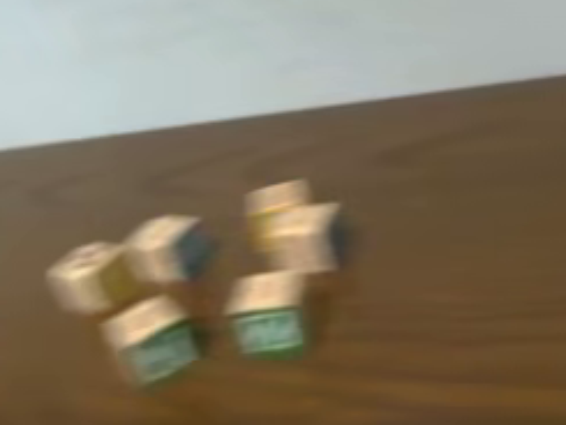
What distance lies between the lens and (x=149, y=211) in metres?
0.56

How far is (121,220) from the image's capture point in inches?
22.13

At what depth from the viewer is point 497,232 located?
0.43 m

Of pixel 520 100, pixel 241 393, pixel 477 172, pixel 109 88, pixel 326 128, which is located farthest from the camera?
pixel 109 88

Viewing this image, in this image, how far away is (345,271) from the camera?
1.424 ft

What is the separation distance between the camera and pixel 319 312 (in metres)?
0.41

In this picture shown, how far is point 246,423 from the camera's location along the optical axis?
1.162 feet

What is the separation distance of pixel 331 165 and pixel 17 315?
0.781 feet

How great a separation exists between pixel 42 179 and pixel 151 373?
331mm

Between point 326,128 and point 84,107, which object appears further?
point 84,107

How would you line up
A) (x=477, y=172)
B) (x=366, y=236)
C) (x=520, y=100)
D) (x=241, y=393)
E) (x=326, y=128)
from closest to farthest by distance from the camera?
(x=241, y=393) → (x=366, y=236) → (x=477, y=172) → (x=520, y=100) → (x=326, y=128)

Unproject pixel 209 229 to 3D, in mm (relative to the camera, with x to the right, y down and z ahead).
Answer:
(-50, 11, 517)

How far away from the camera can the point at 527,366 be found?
0.34 m

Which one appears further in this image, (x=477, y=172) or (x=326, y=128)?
(x=326, y=128)

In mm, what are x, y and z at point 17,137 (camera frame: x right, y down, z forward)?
(-262, -75, 744)

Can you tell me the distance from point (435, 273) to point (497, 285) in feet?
0.12

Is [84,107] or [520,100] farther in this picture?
[84,107]

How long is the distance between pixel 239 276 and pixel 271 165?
140 mm

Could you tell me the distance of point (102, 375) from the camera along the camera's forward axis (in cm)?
41.3

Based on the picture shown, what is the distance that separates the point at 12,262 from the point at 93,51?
213 mm

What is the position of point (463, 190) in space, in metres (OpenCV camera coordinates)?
(0.114, -0.014, 0.473)

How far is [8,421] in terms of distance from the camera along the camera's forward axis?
40.1cm

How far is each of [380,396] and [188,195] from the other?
26.7cm
